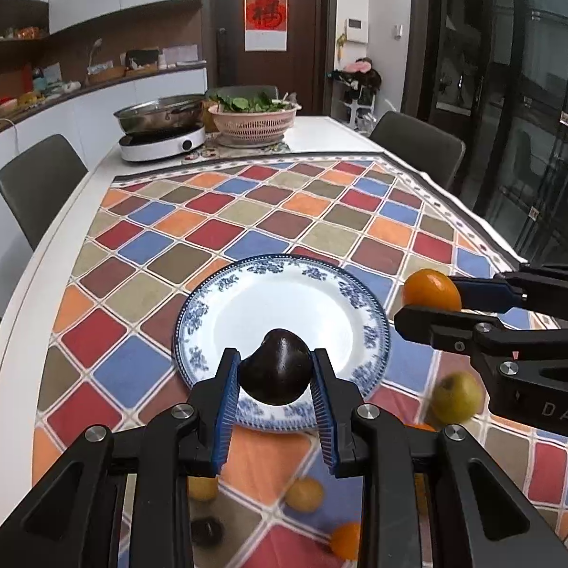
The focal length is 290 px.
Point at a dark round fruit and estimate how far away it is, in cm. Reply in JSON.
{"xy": [276, 374], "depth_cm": 10.1}
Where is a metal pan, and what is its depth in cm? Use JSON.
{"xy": [159, 116], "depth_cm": 58.9}
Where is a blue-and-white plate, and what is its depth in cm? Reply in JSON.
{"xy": [257, 295], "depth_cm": 32.9}
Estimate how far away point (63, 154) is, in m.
0.690
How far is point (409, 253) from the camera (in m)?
0.398
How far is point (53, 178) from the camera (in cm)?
64.3
